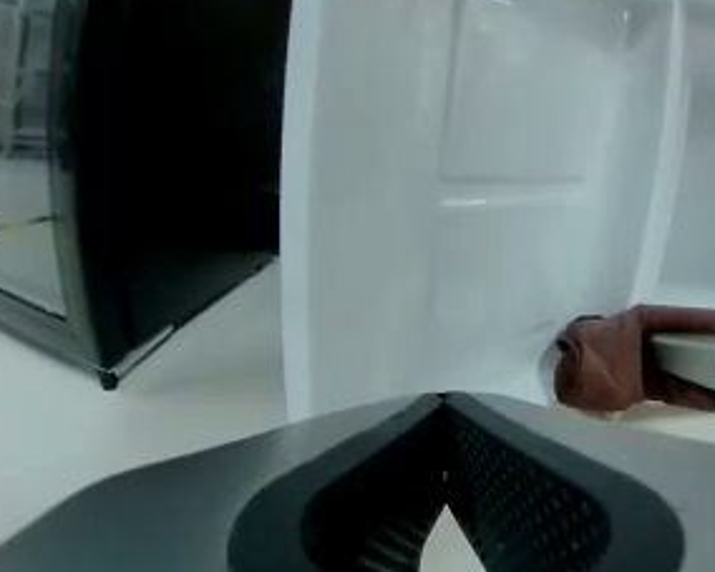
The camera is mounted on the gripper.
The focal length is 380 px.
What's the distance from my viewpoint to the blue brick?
Not in view

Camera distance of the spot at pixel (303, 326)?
141 millimetres

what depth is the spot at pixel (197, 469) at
81 millimetres

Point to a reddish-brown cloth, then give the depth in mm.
(602, 359), 261 millimetres

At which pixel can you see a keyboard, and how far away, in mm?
Keyboard not found

